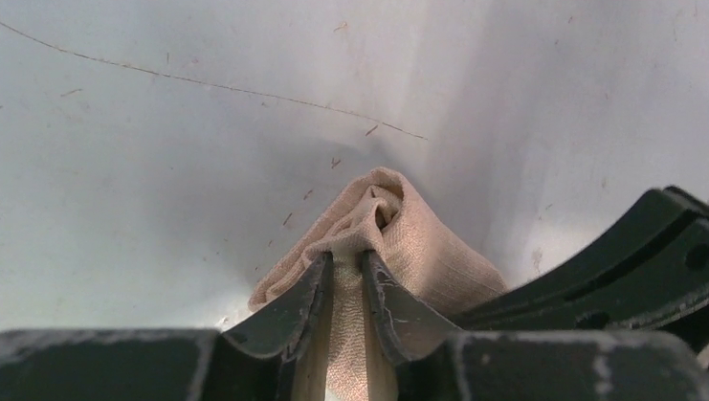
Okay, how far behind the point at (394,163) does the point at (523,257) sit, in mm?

62

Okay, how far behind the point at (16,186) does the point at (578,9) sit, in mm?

105

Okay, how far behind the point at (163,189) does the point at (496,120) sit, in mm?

71

